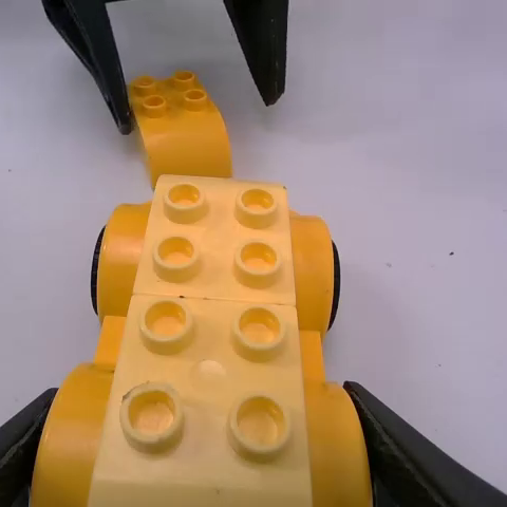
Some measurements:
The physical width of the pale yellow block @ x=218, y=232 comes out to 1.2in.
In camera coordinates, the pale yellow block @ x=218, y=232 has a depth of 3.4in.
